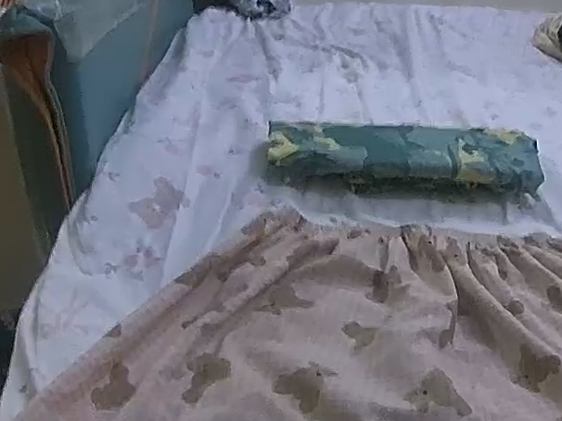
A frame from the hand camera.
Question: Longest visible extent of the green patterned cloth at [366, 154]? Use centimeters.
Answer: 30.5 cm.

Question: What is the Euclidean distance between the white floral bed sheet at [181, 175] and the green patterned cloth at [366, 154]? Use centimeters.
Answer: 19.9 cm.

